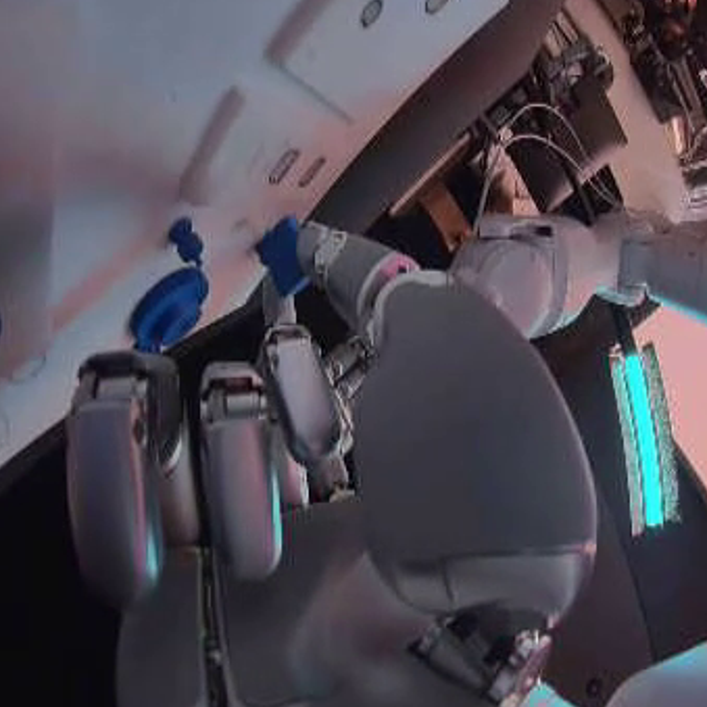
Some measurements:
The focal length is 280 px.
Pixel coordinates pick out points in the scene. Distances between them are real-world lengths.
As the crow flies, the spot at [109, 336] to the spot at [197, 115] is 129 millimeters.
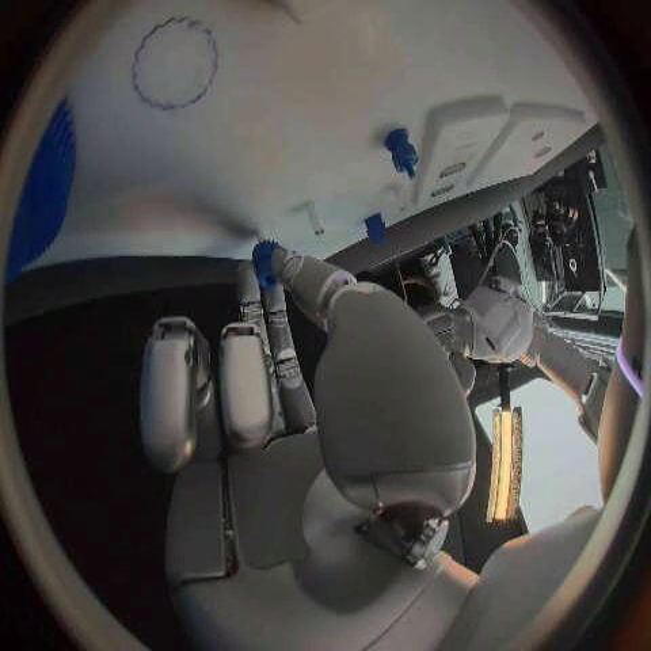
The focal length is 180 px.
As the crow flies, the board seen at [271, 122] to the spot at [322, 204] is 78 millimeters.
